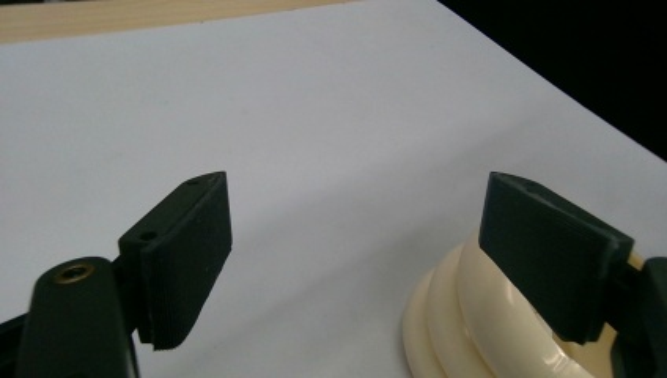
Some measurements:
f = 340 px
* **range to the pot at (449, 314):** 16.3 centimeters.
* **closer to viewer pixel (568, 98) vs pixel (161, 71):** Pixel (161, 71).
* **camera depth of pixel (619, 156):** 40.4 centimeters.
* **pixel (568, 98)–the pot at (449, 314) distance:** 44.0 centimeters.
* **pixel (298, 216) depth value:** 24.9 centimeters.
